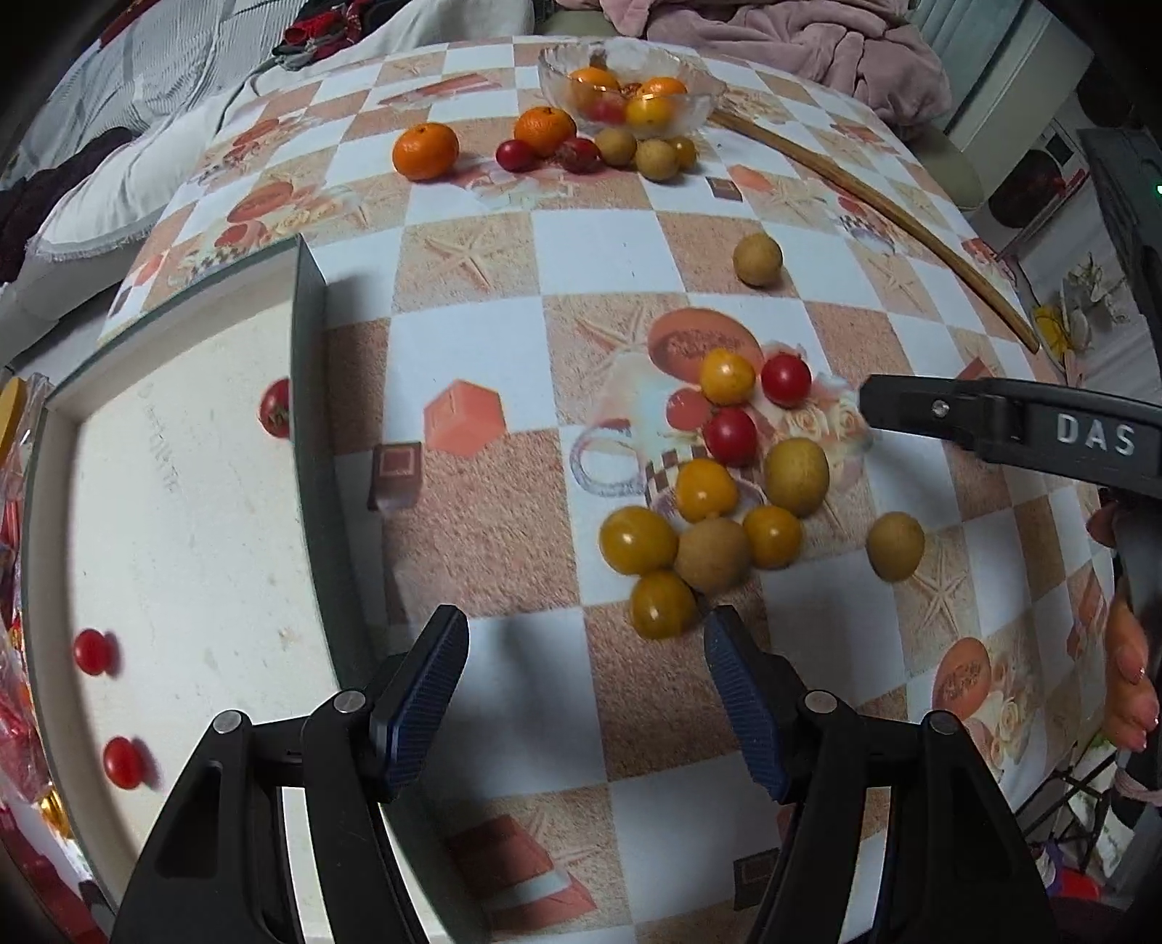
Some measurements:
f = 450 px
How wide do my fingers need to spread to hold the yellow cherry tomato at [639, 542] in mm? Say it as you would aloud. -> twenty-five millimetres
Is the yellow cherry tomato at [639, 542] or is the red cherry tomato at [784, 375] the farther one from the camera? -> the red cherry tomato
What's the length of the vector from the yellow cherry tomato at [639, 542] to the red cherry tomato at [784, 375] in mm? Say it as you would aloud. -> ninety-three millimetres
